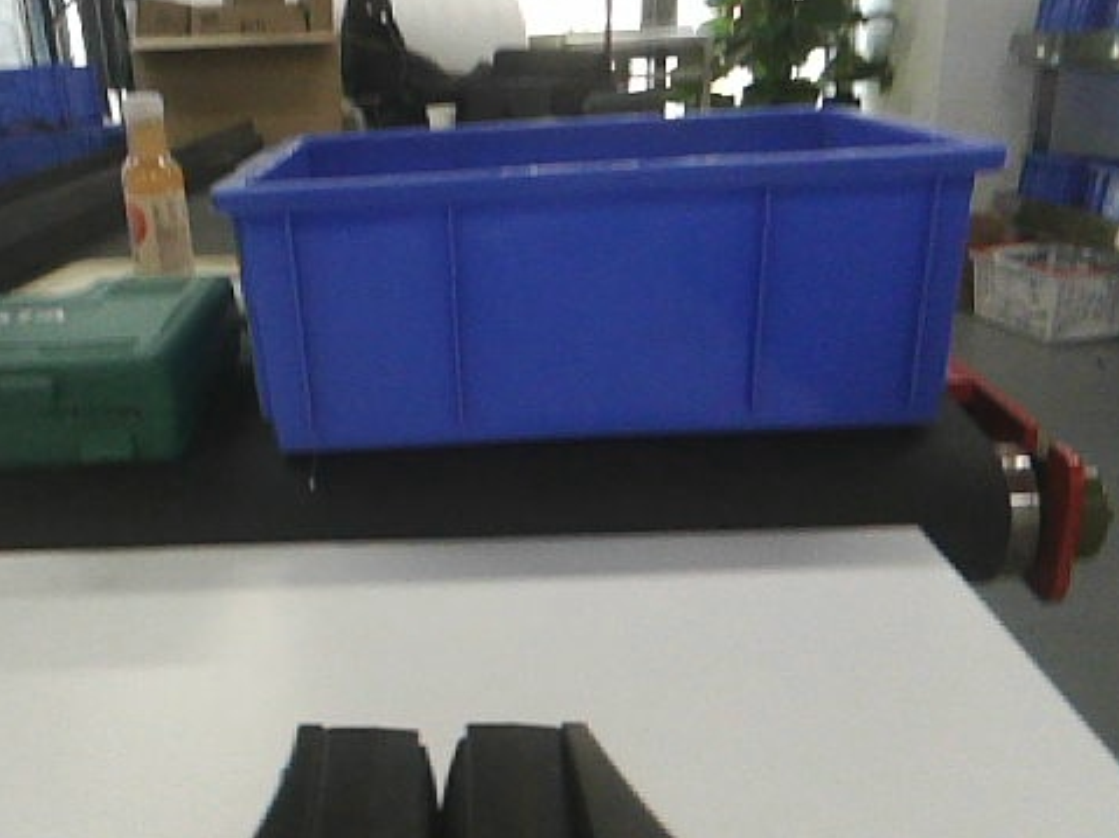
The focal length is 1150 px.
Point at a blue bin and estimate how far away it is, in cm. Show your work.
Pixel: (606, 271)
Opposite edges: (246, 295), (962, 261)
Size in the image = sqrt((962 - 246)**2 + (295 - 261)**2) = 717 px
Actual size ~ 44.3 cm
Distance from the camera = focal length * actual size / size in the image = 1150 * 44.3 / 717 = 71.1 cm
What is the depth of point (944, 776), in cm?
48.4
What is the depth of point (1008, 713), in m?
0.53
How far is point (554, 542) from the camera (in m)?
0.72
